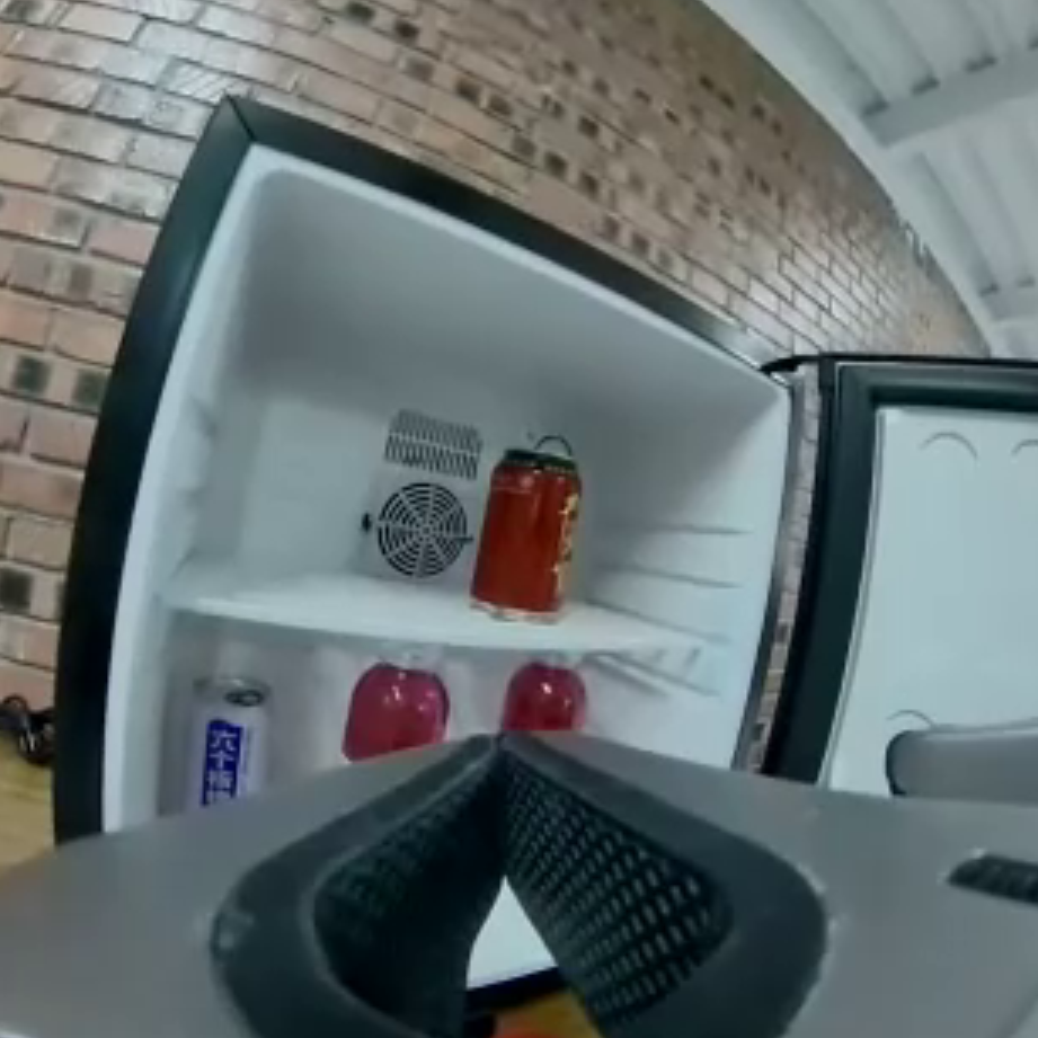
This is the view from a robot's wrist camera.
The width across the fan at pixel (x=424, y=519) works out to 83 mm.
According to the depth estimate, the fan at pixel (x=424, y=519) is 439 mm from the camera.
